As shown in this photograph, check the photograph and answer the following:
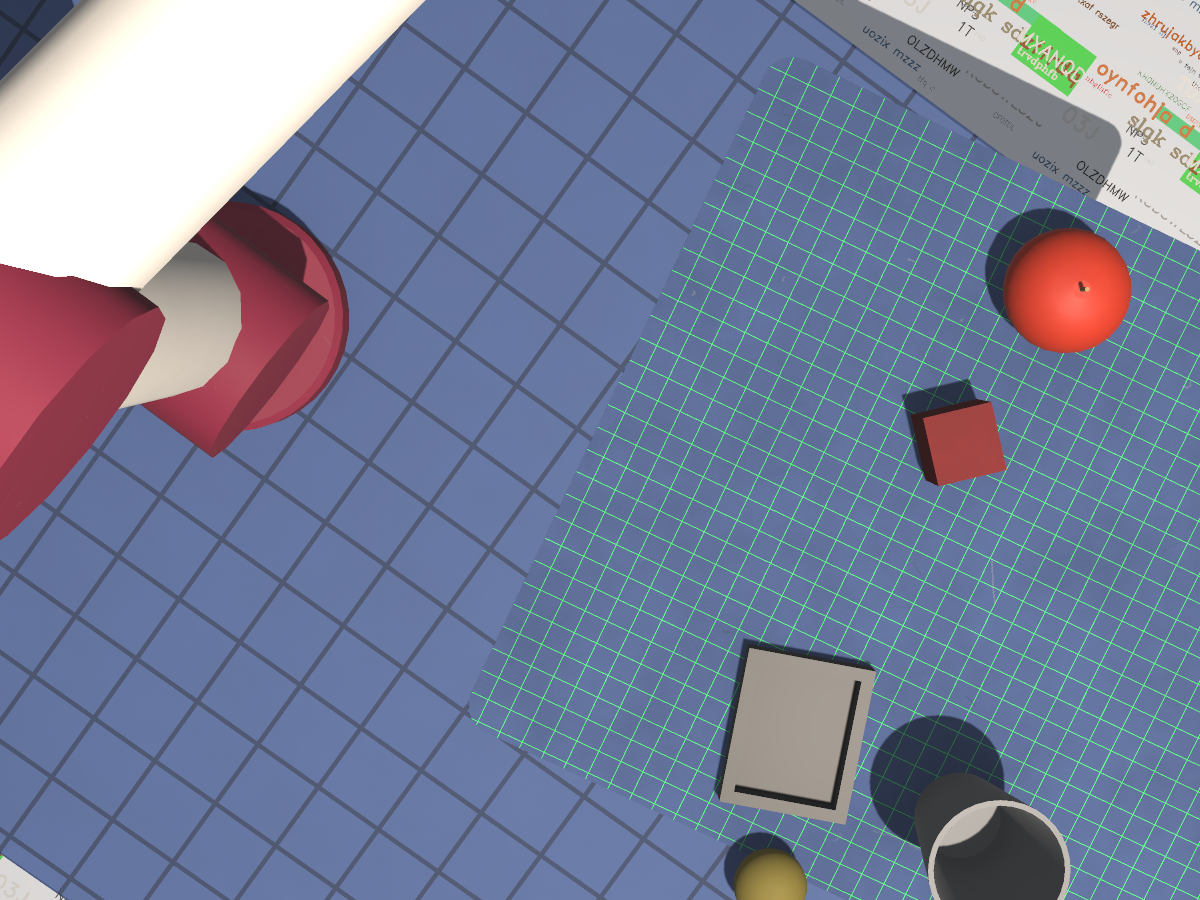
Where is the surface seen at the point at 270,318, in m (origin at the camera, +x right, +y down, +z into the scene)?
(-0.160, -0.064, 0.879)

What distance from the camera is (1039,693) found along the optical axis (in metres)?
1.077

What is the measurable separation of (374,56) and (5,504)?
1.773 ft

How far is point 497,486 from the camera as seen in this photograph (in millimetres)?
1067

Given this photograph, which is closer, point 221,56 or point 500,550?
point 221,56

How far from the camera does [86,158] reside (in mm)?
547

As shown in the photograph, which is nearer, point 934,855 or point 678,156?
point 934,855

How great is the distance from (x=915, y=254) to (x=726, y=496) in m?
0.179

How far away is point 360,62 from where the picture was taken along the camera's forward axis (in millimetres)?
589

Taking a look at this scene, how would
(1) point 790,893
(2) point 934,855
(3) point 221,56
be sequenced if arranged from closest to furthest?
(3) point 221,56 → (2) point 934,855 → (1) point 790,893

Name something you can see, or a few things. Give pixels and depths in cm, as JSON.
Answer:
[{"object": "tray", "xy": [796, 734], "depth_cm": 107.5}, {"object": "block", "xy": [958, 442], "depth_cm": 102.6}]

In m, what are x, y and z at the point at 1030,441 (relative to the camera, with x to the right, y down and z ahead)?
(0.253, -0.005, 1.066)

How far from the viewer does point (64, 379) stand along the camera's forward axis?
53.6 cm

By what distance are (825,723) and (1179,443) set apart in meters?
0.265

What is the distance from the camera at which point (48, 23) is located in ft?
3.436

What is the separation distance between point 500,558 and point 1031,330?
0.332 m

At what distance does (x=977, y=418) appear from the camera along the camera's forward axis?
40.38 inches

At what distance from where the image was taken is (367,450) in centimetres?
106.5
